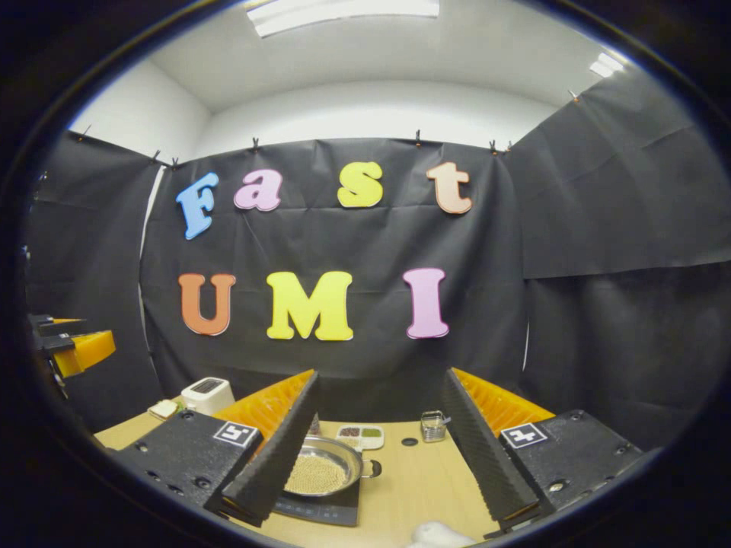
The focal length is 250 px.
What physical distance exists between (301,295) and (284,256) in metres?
0.212

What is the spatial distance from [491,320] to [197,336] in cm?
134.3

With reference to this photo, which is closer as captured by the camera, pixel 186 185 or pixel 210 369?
pixel 210 369

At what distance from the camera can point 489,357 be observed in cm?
86.5

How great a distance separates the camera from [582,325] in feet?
1.795

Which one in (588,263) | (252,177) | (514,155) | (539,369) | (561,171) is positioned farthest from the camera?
(252,177)

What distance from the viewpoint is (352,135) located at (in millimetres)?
1210

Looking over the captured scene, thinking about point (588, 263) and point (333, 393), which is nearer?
point (588, 263)

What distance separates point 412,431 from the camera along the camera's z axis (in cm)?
69.6

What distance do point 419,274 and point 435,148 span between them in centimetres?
80.2

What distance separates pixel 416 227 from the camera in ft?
3.322

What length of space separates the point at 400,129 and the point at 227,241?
1185 millimetres

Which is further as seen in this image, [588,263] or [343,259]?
[343,259]

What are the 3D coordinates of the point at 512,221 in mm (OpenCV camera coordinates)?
(673, -283, 959)

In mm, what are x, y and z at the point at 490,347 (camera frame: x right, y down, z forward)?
(512, 343, 874)

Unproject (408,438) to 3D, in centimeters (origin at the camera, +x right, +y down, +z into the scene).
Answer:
(13.7, 64.0, 65.0)

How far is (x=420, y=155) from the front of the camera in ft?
3.692

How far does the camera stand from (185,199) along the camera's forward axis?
109.4 cm

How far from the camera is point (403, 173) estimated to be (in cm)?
110.4

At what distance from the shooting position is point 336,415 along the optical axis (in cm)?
88.7

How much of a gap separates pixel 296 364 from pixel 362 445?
472 mm

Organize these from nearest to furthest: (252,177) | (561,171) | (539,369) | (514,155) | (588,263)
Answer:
(588,263) → (561,171) → (539,369) → (514,155) → (252,177)

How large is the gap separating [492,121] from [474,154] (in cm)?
53.8
